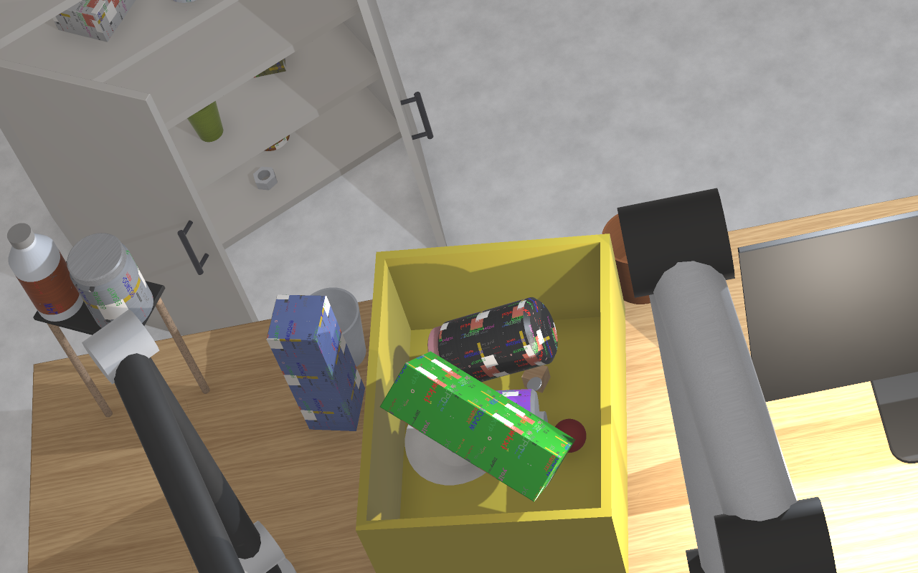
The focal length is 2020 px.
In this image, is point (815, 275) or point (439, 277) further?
point (439, 277)

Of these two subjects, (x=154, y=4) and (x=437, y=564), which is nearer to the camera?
(x=437, y=564)

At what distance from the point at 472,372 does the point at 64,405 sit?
1.983 ft

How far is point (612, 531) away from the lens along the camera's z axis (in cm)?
234.0

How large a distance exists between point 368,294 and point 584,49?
664 mm

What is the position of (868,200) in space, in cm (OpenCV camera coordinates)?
(72.0, -15.1, 355.7)

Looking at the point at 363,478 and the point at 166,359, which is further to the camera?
the point at 166,359

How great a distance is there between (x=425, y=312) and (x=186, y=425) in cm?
50.7

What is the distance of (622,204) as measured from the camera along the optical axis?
365.1 centimetres

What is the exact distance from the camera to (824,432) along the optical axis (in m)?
2.513

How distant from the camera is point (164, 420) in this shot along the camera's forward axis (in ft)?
6.993

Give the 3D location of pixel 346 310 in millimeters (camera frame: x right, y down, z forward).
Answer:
(-149, 32, 2683)

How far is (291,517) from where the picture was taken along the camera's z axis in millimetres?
2585

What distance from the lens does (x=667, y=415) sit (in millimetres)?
2569

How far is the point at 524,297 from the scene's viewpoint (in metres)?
2.639

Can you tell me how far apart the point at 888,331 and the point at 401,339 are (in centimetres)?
64.2

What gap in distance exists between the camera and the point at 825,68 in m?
3.744

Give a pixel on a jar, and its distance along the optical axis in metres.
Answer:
(498,339), 2.484 metres
